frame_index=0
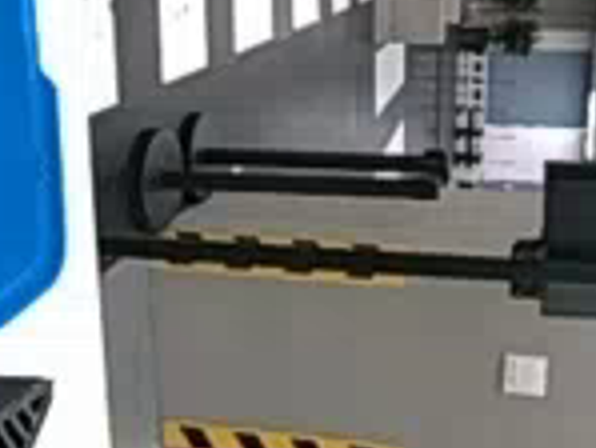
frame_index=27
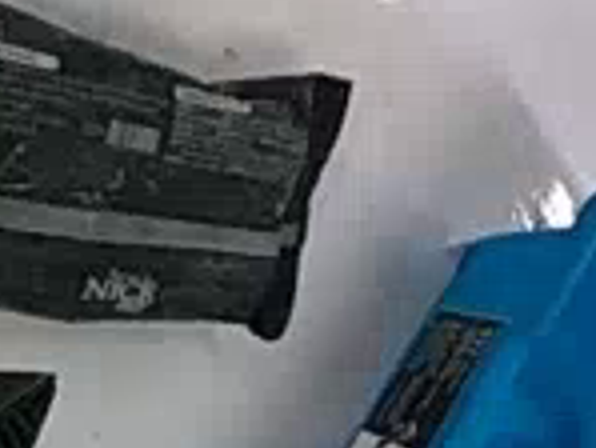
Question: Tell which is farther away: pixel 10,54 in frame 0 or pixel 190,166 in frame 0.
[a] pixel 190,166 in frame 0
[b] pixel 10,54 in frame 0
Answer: a

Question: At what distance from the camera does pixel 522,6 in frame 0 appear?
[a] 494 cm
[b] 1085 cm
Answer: b

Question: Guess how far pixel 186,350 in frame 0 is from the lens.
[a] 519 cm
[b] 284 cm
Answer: b

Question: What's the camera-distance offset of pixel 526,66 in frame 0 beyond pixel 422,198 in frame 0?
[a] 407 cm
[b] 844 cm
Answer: b

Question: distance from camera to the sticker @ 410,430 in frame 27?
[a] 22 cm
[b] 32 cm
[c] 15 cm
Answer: b

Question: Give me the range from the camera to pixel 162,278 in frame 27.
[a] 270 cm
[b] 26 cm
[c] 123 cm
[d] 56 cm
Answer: b

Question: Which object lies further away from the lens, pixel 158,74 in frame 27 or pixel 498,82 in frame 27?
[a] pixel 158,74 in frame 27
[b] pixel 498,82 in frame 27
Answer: b

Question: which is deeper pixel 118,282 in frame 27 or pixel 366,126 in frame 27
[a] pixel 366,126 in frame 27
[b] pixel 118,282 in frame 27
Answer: a

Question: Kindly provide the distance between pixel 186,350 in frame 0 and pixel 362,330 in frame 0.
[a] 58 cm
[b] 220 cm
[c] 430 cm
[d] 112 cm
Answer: a

